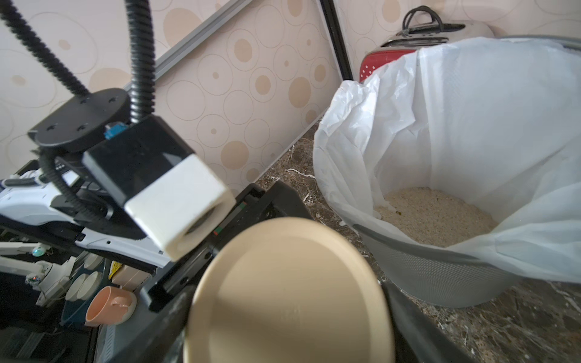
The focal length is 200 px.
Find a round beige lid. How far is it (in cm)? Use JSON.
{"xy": [289, 299], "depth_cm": 9.1}
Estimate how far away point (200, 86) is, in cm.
60.1
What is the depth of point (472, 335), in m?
0.300
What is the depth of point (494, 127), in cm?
26.8
